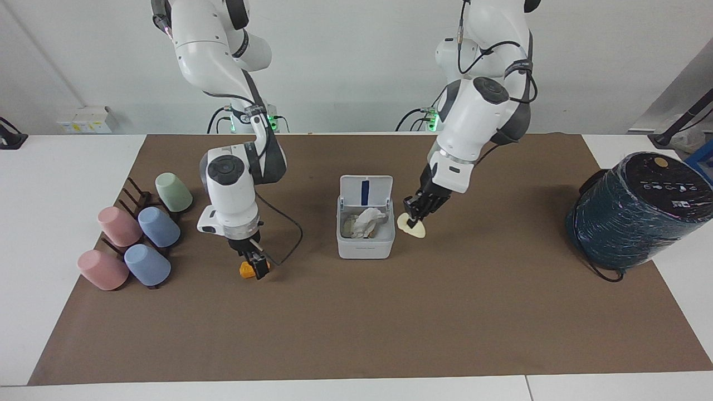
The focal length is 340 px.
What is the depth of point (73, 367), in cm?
77.7
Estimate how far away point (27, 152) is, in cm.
116.1
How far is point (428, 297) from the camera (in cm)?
89.6
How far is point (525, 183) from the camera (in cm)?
112.5
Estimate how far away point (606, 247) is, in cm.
90.3
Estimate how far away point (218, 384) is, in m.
0.771
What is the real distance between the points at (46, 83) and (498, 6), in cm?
211.1
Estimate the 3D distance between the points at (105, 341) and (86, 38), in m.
1.438
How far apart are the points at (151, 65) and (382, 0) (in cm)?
114.7
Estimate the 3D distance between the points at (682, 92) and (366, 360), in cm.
280.6
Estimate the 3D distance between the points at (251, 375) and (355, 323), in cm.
26.3
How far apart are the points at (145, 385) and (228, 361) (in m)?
0.180
